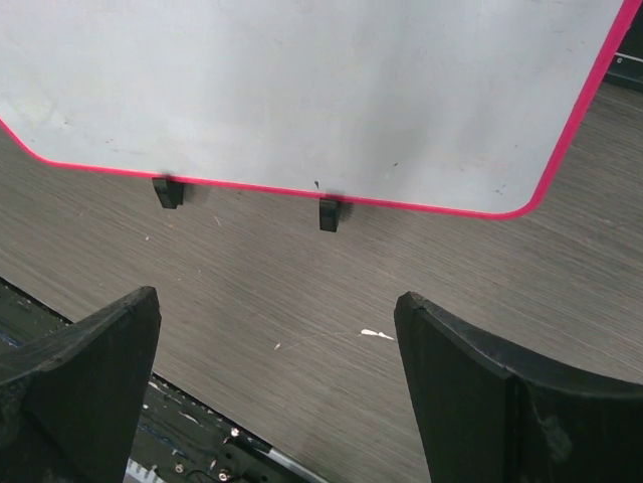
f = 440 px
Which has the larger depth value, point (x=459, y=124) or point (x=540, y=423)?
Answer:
Point (x=459, y=124).
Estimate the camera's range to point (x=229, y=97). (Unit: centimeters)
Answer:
26.2 cm.
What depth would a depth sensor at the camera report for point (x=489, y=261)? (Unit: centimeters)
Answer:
33.8 cm.
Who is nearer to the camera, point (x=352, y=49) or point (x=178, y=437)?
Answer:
Point (x=352, y=49).
